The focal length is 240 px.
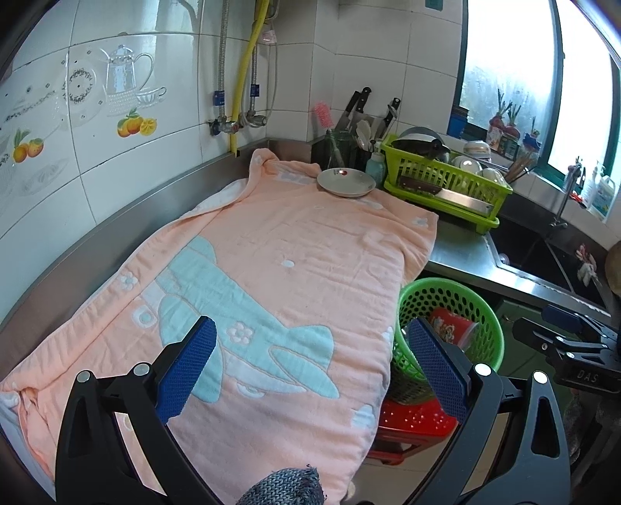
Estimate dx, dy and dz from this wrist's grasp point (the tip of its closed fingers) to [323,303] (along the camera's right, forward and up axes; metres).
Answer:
(0.018, 0.255, -0.051)

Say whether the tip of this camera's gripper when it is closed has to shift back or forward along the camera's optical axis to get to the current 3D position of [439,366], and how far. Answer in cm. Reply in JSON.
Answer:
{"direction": "back", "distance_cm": 5.3}

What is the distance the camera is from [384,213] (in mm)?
604

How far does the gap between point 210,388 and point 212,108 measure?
0.622m

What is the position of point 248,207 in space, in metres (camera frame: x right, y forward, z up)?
(-0.167, 0.602, 0.112)

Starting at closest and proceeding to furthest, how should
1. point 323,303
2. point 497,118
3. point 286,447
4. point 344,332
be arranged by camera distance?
1. point 286,447
2. point 344,332
3. point 323,303
4. point 497,118

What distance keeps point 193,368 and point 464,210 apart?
28.80 inches

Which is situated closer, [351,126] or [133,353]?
[133,353]

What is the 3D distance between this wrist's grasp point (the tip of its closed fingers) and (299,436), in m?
0.204

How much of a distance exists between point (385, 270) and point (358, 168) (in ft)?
1.680

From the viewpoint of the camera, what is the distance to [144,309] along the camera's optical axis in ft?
1.089

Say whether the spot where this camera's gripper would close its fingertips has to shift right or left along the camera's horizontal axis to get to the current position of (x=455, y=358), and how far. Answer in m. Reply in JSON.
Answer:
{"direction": "right", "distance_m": 0.054}

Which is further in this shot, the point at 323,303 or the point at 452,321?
the point at 452,321

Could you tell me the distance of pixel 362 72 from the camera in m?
0.724

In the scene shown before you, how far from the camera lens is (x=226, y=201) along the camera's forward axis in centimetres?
57.8

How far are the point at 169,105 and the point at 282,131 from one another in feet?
1.469

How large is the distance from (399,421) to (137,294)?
64.9 centimetres

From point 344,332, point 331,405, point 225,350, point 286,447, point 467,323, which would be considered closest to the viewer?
point 286,447

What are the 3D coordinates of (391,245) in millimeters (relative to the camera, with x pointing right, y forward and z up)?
(176, 519, 11)

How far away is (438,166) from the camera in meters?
0.561

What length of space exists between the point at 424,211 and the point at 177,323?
63.9 centimetres

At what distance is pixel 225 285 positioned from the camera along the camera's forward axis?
0.399m

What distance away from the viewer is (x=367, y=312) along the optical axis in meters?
0.376

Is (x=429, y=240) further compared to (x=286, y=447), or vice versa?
(x=429, y=240)

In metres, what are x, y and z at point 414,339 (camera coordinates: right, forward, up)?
(0.049, 0.102, -0.042)

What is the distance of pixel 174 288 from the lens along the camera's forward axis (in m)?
0.378

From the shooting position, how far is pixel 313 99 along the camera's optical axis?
69.1 centimetres
